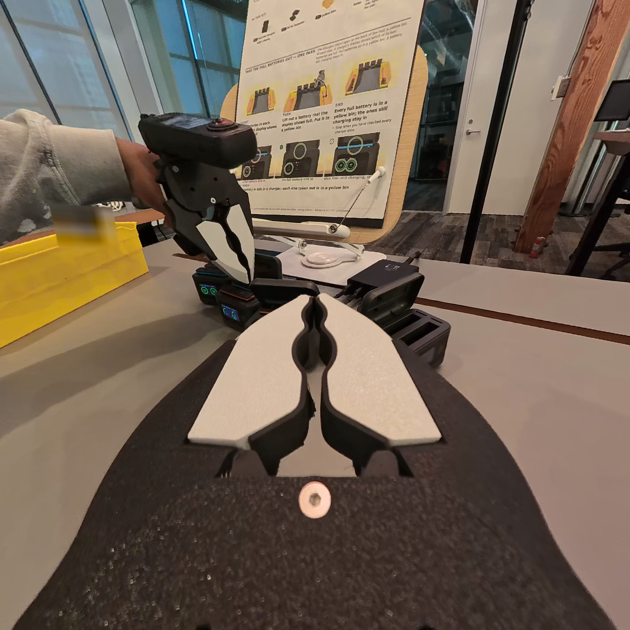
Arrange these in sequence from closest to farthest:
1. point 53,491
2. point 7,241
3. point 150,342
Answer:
point 53,491
point 7,241
point 150,342

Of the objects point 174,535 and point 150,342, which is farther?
point 150,342

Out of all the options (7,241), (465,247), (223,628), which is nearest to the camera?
(223,628)

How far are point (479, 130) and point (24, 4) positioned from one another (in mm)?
4806

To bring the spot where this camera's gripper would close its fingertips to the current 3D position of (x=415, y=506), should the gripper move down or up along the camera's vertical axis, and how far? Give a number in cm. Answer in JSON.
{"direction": "down", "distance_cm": 4.4}

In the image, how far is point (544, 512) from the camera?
0.531 feet

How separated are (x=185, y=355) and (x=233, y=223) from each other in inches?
6.62

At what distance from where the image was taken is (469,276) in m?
0.438

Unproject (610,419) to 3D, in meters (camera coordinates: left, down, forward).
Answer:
(-0.234, 0.082, 0.209)

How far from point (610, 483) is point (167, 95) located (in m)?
4.984

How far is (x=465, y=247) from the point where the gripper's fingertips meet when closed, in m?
1.522

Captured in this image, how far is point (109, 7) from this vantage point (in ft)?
9.722

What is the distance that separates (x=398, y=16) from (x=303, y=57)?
0.433ft

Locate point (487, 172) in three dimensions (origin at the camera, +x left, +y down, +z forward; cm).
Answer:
(-77.4, -63.9, 118.5)

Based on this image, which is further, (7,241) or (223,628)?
(7,241)

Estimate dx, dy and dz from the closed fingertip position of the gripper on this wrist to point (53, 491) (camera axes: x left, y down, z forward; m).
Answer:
(0.195, 0.140, 0.053)

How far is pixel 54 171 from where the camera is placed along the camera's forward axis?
239mm

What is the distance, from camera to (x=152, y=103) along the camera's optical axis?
3.359m

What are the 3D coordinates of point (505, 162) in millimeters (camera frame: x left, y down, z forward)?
(-2135, -1711, 2967)

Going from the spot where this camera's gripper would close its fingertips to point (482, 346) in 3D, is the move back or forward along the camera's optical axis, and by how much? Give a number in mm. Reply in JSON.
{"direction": "forward", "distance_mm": 149}

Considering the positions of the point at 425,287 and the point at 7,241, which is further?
the point at 425,287

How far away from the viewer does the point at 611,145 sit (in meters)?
1.265

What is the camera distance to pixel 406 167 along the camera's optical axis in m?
0.319

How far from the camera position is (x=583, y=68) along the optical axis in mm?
1605

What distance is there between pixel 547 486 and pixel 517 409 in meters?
0.061

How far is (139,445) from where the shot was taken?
0.062 meters

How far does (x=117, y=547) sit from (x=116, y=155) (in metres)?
0.333
